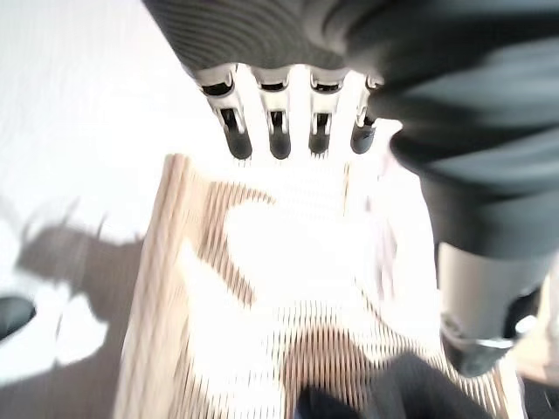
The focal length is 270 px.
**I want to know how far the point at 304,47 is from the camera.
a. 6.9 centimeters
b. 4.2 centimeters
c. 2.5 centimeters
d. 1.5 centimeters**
a.

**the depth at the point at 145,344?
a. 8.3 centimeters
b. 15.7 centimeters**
b.

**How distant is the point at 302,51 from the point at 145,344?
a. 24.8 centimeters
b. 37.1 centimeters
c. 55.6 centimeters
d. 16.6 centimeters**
d.

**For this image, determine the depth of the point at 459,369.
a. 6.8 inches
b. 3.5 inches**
b.

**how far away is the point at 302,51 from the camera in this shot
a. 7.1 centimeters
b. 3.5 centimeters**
a.

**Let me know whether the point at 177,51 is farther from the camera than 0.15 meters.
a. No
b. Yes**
a.

